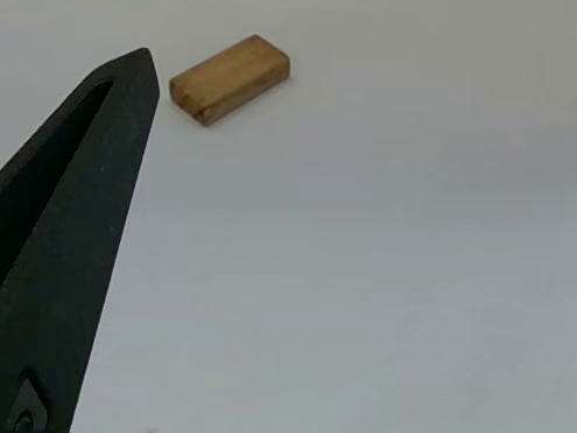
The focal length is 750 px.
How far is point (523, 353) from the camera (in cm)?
29.6
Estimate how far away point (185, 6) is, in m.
0.465
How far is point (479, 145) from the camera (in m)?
0.387
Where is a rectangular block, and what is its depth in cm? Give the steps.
Position in the image: (225, 81)
Edge pixels: (179, 107), (282, 52)
Apparent span = √((282 - 179)² + (107 - 52)²) = 117 px
Real span ≈ 6.3 cm
Depth = focal length · real span / apparent span = 750 · 6.3 / 117 = 40.4 cm
